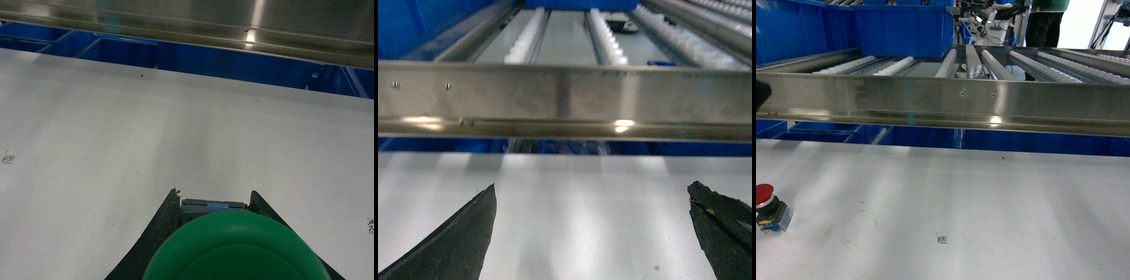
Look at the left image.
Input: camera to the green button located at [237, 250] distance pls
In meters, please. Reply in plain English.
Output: The distance from the camera to the green button located at [237, 250] is 0.059 m.
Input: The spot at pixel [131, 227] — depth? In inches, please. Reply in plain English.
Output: The spot at pixel [131, 227] appears at a camera distance of 10.3 in.
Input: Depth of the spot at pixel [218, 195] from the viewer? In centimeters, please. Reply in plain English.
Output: The camera is separated from the spot at pixel [218, 195] by 29.0 cm.
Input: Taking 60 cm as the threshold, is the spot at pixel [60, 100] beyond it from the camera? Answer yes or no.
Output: No
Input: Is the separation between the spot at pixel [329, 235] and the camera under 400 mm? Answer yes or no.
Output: Yes
